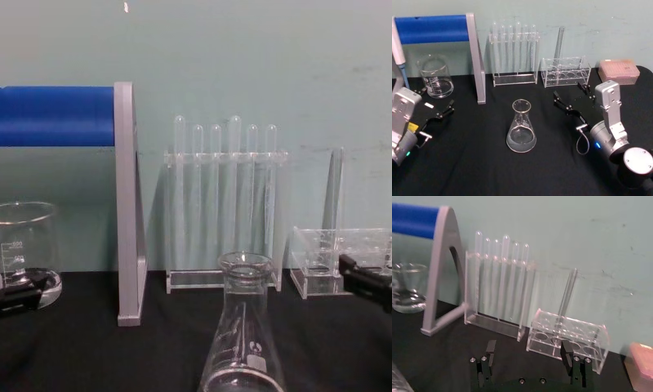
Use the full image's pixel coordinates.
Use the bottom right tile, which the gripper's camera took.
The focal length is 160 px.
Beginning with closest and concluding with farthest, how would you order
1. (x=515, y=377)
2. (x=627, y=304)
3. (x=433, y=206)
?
(x=515, y=377)
(x=627, y=304)
(x=433, y=206)

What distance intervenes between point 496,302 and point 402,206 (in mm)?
316

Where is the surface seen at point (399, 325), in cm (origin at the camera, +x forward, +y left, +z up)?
(37.6, 28.8, -7.4)

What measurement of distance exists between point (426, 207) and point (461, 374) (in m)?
0.351

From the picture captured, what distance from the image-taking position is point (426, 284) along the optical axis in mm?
457

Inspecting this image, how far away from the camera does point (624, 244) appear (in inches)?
12.67

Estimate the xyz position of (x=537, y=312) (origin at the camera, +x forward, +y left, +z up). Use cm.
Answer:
(41.0, -4.2, -4.6)

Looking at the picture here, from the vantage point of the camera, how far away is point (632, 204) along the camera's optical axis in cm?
30.0

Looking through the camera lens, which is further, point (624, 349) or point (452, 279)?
point (452, 279)

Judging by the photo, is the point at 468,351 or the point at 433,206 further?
the point at 433,206

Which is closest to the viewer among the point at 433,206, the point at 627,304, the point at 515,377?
the point at 515,377

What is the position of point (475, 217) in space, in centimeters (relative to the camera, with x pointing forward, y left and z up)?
(40.9, 11.7, 19.8)

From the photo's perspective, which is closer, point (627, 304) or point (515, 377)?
point (515, 377)

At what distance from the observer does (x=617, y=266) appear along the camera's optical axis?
33.8 centimetres

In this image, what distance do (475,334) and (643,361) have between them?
349mm

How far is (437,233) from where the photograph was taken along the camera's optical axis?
0.331 m

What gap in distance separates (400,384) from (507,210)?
37.5 centimetres

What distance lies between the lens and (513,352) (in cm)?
34.4

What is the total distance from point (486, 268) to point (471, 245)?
0.079 meters

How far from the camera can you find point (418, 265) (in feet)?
1.536

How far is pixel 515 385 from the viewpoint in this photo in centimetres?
10.0

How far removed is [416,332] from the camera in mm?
361

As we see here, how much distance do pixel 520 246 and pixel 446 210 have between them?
175 millimetres
